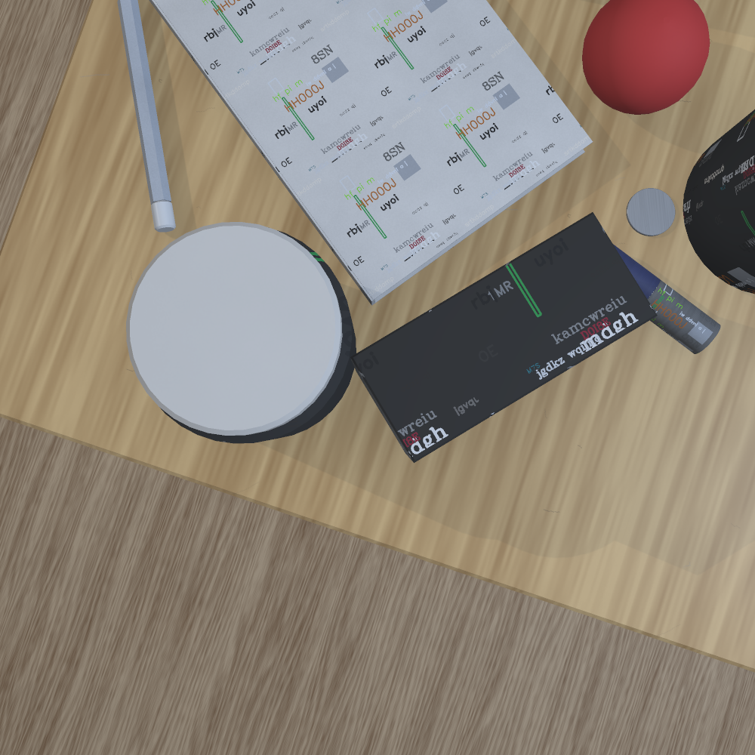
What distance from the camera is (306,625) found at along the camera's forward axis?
1.009 m

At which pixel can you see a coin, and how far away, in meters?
(650, 212), 0.391 meters

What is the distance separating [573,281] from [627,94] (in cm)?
11.8

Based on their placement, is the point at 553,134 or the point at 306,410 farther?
the point at 553,134

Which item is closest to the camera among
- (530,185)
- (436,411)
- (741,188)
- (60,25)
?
(436,411)

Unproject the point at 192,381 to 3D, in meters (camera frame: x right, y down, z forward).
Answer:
(-0.069, 0.002, 0.290)

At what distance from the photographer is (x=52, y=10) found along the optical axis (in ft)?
3.454

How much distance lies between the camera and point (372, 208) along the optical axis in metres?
0.377

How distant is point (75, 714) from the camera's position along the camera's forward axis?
3.290ft

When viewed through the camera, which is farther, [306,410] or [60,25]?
[60,25]

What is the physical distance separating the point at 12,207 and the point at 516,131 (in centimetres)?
86.6

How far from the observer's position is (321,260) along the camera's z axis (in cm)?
31.2

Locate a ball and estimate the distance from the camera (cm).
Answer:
(645, 53), 34.3 cm

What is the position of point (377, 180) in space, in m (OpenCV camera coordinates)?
(0.000, -0.095, 0.378)

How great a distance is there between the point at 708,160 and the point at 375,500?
22.6 cm

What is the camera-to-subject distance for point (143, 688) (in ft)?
3.296

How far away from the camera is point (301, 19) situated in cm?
38.2

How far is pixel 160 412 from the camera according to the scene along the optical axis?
15.23 inches

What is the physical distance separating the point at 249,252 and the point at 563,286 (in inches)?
4.71
